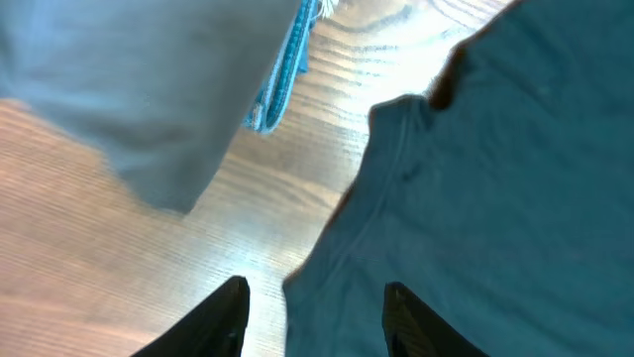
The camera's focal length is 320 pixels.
tool tip to the cloth located at [485, 214], distance please
1: 38.3 centimeters
2: 17.5 centimeters
=> 2
